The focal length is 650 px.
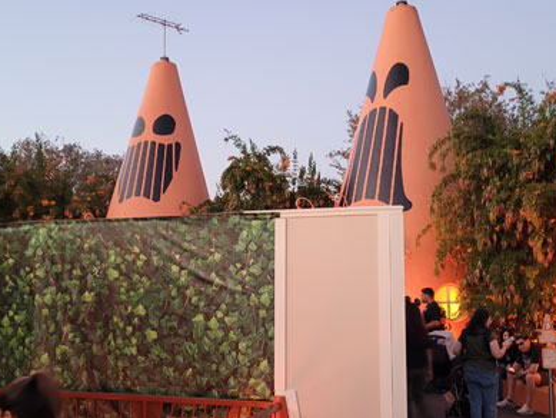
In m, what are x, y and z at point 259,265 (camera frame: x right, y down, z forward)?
(-0.16, 0.47, 5.42)

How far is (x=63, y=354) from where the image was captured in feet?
19.7

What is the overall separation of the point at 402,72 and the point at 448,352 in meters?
7.95

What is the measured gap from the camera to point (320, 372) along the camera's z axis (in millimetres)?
5061

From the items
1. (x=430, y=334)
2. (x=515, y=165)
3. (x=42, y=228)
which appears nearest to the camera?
(x=42, y=228)

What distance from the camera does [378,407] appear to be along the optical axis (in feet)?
16.0

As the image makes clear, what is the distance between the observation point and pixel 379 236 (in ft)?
16.7

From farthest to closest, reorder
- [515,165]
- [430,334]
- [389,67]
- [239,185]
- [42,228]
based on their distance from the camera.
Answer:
[239,185] > [389,67] > [515,165] > [430,334] > [42,228]

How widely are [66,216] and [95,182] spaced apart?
2.94 metres

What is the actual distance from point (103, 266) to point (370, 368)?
2.66 meters

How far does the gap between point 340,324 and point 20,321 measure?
317 cm

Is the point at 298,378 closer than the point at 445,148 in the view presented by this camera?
Yes

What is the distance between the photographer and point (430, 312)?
8406 mm

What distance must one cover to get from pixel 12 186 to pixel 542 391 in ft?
50.5

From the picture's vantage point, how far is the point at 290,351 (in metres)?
5.16

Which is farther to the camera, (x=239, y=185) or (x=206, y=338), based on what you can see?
(x=239, y=185)

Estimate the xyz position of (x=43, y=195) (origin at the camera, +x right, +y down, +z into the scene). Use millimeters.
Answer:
(-7049, -406, 19509)

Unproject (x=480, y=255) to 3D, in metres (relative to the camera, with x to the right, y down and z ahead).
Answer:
(3.84, 0.88, 12.27)

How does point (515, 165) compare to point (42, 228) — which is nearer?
point (42, 228)

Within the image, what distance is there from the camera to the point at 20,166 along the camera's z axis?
2106 cm

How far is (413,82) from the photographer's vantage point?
565 inches

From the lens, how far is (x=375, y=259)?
199 inches

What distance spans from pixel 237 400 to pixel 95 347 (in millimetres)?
1529
